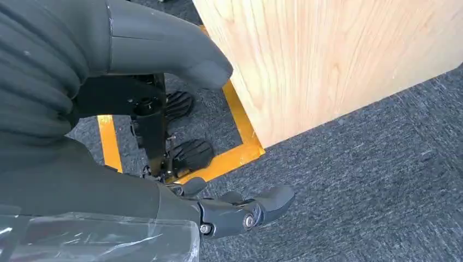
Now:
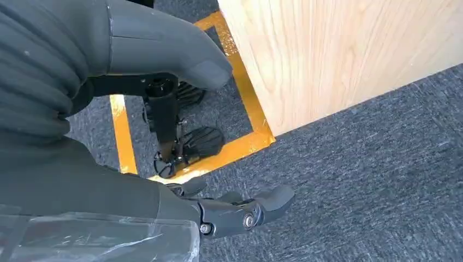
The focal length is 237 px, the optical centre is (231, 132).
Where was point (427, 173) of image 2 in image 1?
[412, 182]
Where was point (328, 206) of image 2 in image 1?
[318, 217]
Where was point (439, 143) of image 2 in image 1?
[421, 153]
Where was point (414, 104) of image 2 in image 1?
[397, 115]
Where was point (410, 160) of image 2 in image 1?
[395, 170]
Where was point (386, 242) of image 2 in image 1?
[375, 252]
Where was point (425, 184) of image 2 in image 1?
[410, 192]
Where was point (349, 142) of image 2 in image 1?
[337, 152]
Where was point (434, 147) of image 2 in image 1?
[417, 156]
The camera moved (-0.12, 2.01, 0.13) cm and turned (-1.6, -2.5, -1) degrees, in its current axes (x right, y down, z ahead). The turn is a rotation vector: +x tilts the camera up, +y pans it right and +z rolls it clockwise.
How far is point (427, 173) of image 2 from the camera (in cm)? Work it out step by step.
Match in image 1: (412, 182)
Lens distortion: small
Without the rotation = (412, 182) rotated by (1.6, 2.5, 1) degrees = (427, 180)
Shift in y = 180 - 173 = 7 px, too small to triangulate
Depth by eye ≈ 64.2 cm
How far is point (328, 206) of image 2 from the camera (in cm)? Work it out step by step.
Match in image 1: (318, 217)
Lens distortion: small
Without the rotation = (318, 217) rotated by (1.6, 2.5, 1) degrees = (328, 213)
Shift in y = 213 - 206 = 7 px, too small to triangulate
Depth by eye ≈ 68.2 cm
